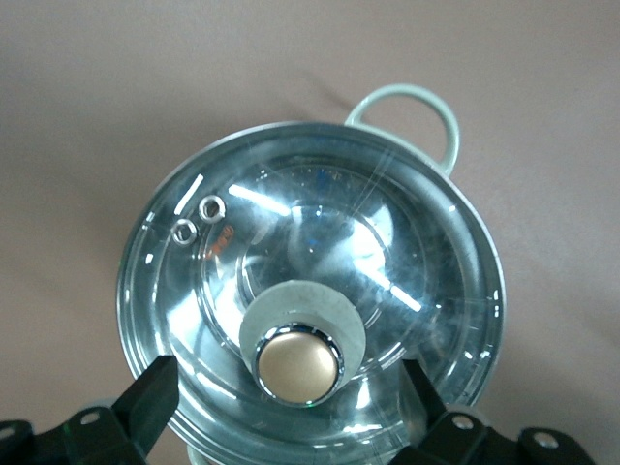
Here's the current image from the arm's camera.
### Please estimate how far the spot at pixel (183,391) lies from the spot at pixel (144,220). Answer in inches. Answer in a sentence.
Taking depth into account, the spot at pixel (183,391) and the spot at pixel (144,220) are 4.7 inches apart.

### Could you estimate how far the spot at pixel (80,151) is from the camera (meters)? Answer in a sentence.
From the viewpoint of this photo, the spot at pixel (80,151) is 0.352 meters away.

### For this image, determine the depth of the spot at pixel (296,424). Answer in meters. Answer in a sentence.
The estimated depth of the spot at pixel (296,424) from the camera is 0.261 meters.

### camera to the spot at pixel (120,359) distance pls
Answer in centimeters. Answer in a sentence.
The range from the camera to the spot at pixel (120,359) is 39.2 centimeters.

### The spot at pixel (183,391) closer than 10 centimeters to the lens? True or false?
False

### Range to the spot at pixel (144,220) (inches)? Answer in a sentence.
In camera coordinates, the spot at pixel (144,220) has a depth of 8.9 inches.

